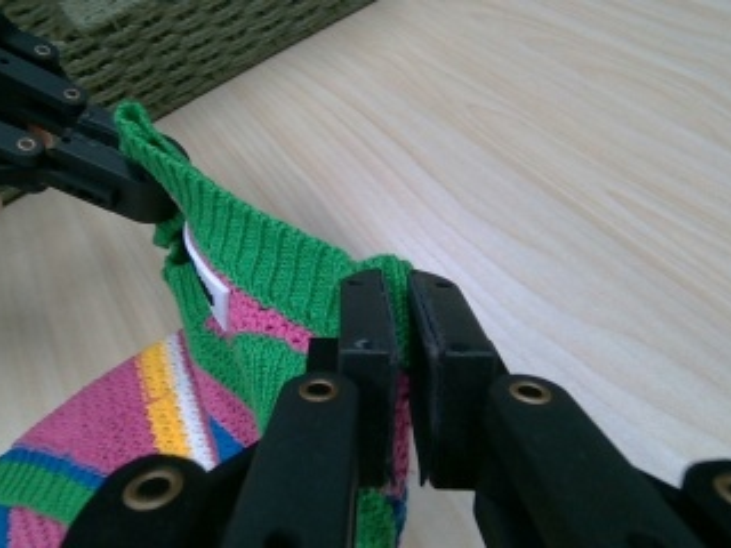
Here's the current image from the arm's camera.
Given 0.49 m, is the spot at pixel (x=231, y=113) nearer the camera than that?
yes

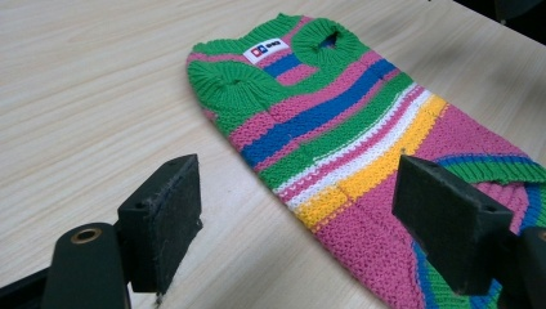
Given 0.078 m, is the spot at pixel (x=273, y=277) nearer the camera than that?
no

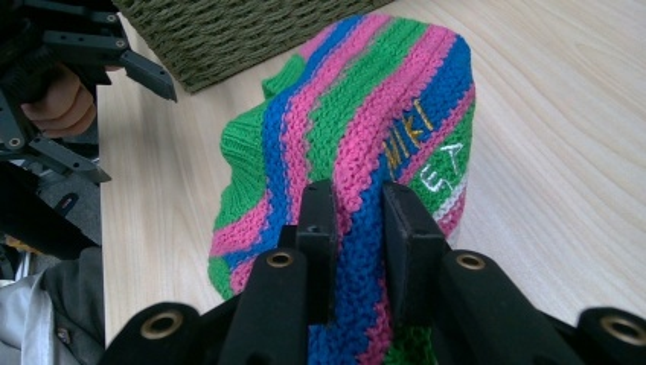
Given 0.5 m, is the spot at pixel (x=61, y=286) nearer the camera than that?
yes

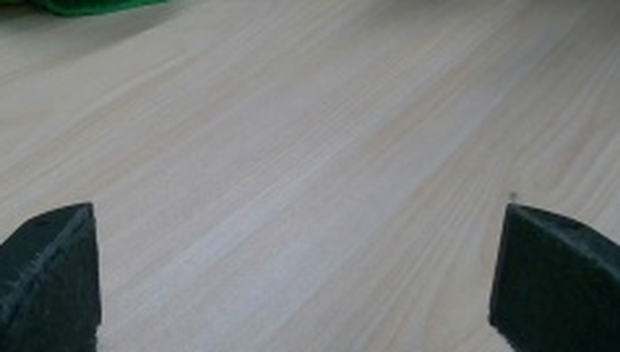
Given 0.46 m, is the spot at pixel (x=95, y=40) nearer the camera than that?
yes

